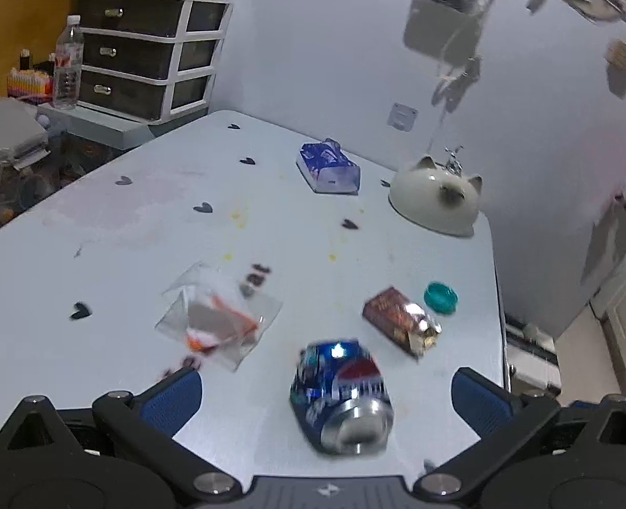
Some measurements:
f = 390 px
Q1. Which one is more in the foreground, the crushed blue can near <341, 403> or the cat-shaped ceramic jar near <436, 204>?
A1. The crushed blue can

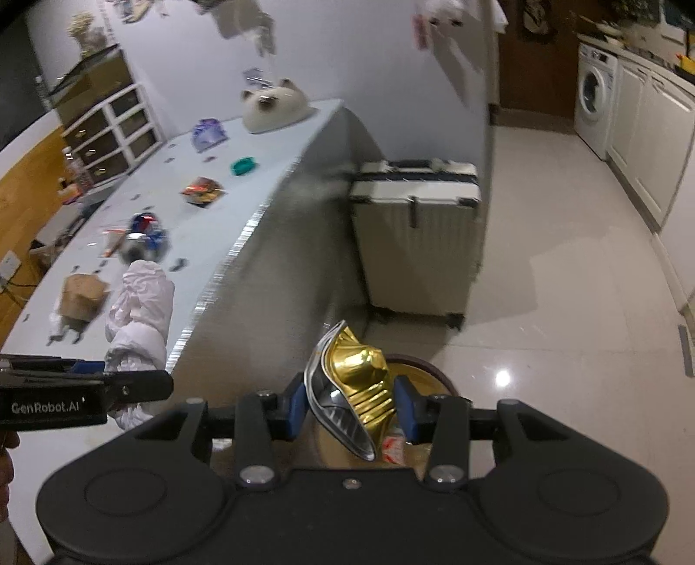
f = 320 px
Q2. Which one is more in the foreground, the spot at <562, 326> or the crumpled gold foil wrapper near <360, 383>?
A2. The crumpled gold foil wrapper near <360, 383>

